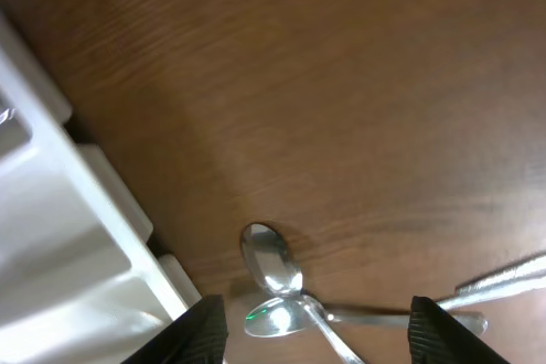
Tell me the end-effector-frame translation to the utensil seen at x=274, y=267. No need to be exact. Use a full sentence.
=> Move the gripper 3 centimetres to the left, 11 centimetres down and 16 centimetres forward.
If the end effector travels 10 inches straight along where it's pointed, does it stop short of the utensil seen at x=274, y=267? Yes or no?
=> No
